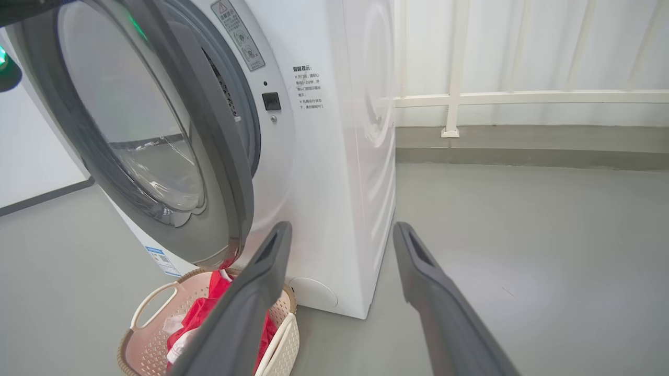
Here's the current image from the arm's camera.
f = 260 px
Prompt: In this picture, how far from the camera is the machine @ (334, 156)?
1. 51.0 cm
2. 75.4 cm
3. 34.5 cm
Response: 3.

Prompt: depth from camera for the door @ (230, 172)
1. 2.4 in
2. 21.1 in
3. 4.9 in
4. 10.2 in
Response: 4.

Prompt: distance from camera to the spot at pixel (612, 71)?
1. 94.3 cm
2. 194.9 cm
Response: 1.

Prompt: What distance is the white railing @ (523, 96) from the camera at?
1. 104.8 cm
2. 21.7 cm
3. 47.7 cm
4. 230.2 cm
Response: 1.

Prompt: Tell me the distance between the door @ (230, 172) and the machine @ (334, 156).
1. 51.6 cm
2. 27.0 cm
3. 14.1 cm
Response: 3.

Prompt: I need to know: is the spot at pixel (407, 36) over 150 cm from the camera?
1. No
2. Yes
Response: 1.

